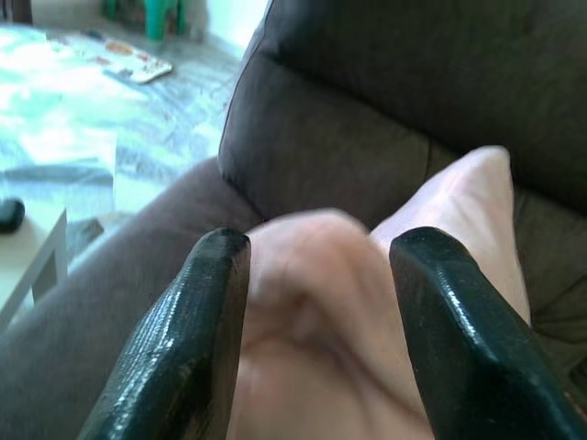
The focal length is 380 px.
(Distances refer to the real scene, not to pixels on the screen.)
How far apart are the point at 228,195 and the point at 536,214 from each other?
1.386 ft

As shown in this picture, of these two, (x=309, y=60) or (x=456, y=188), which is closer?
(x=456, y=188)

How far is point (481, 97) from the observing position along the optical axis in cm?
43.9

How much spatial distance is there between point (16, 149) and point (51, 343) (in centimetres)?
119.3

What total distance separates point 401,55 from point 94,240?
3.133ft

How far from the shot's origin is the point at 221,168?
54.4 cm

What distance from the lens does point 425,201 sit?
360 mm

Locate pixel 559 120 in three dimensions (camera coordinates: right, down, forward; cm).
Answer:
(31.5, -11.3, 43.9)

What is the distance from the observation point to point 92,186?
3.925 ft

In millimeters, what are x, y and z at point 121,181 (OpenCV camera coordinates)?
(-587, -118, 1262)

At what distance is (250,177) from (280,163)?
49 millimetres

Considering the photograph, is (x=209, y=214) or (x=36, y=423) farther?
(x=209, y=214)

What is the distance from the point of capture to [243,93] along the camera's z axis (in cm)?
50.1

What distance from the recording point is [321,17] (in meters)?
0.439

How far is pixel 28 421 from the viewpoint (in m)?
0.243

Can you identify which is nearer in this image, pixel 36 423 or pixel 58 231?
pixel 36 423

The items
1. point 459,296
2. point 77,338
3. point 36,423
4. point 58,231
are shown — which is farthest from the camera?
point 58,231

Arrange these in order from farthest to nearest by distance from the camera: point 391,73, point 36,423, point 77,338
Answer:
point 391,73, point 77,338, point 36,423

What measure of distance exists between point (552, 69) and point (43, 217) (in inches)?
31.15

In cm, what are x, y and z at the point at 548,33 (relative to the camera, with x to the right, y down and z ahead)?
(28.4, -20.3, 41.3)

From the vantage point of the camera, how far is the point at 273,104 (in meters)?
0.480

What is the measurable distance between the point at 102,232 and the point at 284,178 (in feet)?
2.652

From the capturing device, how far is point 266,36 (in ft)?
1.611
